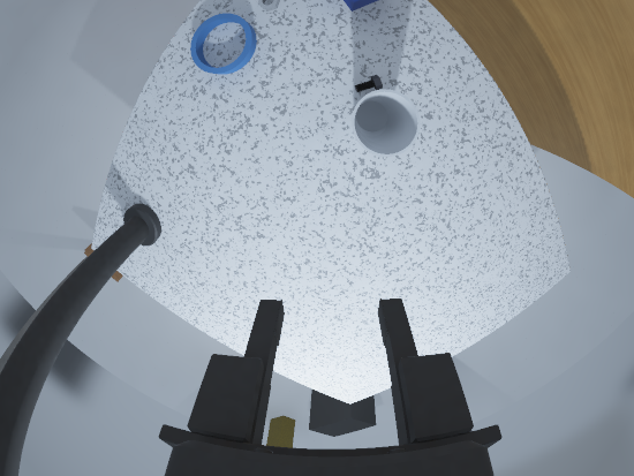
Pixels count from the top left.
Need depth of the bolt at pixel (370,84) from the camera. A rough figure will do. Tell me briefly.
Looks like 31 cm.
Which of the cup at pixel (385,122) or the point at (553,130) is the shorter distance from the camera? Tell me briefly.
the cup at pixel (385,122)
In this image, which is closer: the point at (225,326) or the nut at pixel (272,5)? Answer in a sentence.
The nut at pixel (272,5) sits closer.
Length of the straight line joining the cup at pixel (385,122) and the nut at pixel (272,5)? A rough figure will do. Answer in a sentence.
It's about 24 cm.
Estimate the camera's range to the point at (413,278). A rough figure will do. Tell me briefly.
Somewhere near 48 cm.
